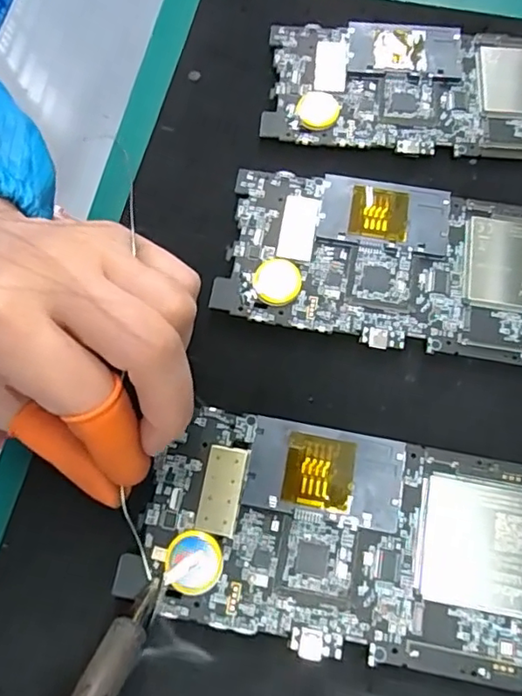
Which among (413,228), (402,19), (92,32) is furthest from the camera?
(92,32)

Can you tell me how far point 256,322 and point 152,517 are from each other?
8.4 cm

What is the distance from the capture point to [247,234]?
0.793 feet

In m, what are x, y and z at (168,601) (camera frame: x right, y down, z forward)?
(-0.032, 0.087, 0.212)

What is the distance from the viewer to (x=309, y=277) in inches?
9.27

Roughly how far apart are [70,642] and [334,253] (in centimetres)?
17.5

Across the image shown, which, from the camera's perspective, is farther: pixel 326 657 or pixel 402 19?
pixel 402 19

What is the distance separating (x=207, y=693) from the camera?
208 mm

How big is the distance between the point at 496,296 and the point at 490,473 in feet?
0.23

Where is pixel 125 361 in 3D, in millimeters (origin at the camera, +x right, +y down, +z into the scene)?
(-40, 3, 169)

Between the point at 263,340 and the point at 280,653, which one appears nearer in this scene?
the point at 280,653

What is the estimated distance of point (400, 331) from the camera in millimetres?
229

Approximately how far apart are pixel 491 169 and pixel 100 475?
0.686ft

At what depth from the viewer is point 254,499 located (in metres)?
0.21

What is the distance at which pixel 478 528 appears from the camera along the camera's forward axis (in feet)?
0.69

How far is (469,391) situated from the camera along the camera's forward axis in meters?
0.23

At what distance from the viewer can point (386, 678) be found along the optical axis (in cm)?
20.4

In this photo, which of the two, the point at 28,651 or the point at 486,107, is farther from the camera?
the point at 486,107

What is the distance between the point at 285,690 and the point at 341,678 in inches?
0.77

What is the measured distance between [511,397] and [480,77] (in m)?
0.15

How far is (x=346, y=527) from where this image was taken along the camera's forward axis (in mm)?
212

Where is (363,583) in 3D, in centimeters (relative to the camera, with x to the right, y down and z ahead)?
(3.7, 8.1, 20.9)

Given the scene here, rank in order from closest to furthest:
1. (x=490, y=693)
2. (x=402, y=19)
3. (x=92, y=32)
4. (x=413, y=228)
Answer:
(x=490, y=693) → (x=413, y=228) → (x=402, y=19) → (x=92, y=32)
